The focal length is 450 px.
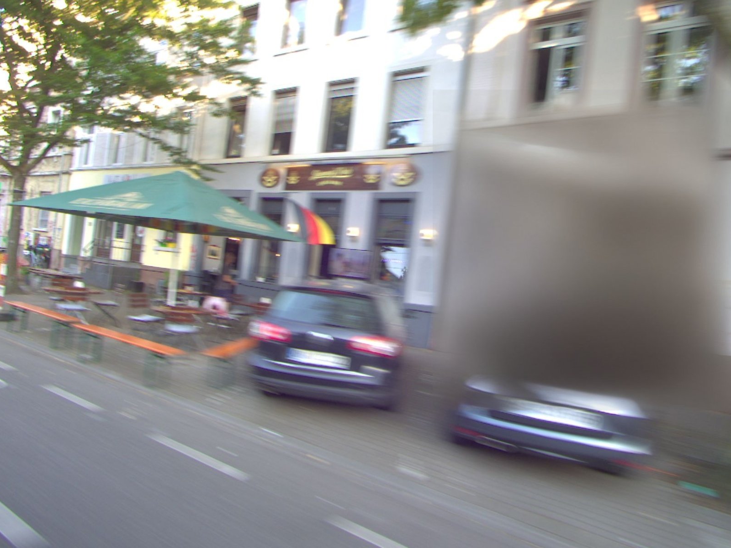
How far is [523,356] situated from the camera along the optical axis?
373cm

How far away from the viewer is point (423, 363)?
28.3 feet

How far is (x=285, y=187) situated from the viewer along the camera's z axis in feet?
44.7

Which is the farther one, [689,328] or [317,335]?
[689,328]

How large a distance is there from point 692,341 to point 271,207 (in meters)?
11.2

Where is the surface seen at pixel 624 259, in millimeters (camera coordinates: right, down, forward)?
(5151, -275, 8898)

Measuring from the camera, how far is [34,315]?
9.15 m

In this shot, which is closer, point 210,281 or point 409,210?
point 409,210

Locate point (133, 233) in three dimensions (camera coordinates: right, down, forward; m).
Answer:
(-9.15, -1.53, 17.93)

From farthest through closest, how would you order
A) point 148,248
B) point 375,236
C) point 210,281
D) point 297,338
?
point 148,248, point 210,281, point 375,236, point 297,338

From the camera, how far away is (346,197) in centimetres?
1235

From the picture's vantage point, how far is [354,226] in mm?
11928

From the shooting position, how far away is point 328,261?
58.5 ft

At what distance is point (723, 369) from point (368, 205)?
27.0ft

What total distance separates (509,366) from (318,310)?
2.04 m

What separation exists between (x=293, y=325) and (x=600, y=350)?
2942mm

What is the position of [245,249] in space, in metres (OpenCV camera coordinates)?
(-3.78, -0.75, 14.30)

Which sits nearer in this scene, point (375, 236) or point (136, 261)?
point (375, 236)

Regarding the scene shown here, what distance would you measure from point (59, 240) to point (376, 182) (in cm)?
1654

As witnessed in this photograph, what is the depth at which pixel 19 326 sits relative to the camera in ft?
25.7

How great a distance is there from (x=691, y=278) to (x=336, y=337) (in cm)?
721

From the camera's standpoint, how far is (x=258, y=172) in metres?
14.3

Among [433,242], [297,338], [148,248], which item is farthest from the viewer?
[148,248]
